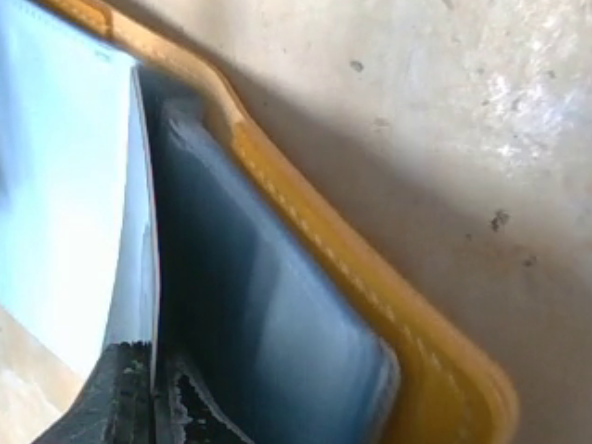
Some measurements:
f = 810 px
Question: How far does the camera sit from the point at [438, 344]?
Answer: 10.6cm

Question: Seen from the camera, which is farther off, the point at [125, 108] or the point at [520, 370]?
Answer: the point at [125, 108]

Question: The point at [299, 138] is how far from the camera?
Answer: 12.6cm

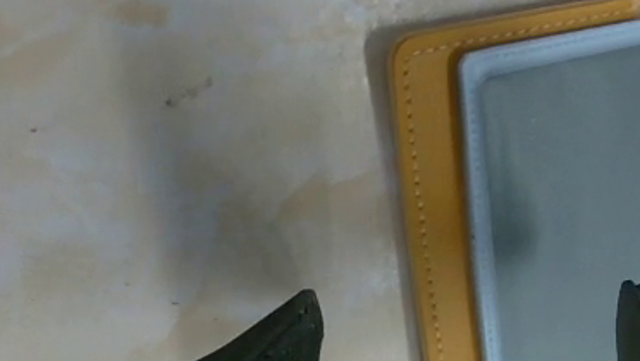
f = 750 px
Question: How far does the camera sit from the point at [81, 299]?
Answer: 14.7cm

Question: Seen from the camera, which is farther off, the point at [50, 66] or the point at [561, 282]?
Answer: the point at [561, 282]

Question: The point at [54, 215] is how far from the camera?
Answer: 14.1cm

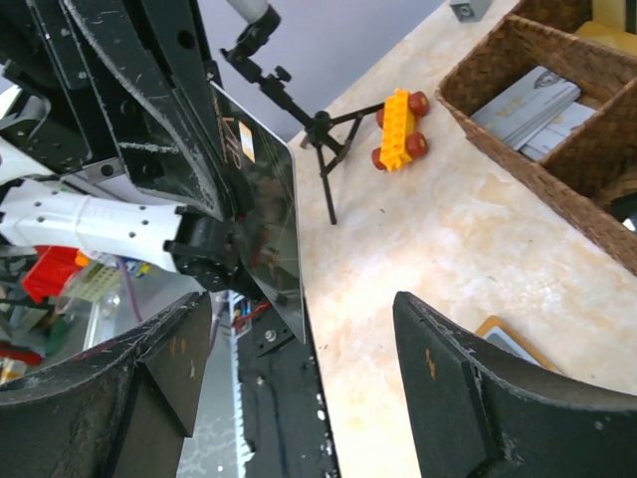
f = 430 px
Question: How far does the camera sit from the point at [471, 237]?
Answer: 40.8cm

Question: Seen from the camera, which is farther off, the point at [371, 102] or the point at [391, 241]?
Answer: the point at [371, 102]

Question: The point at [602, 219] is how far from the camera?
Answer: 26.4cm

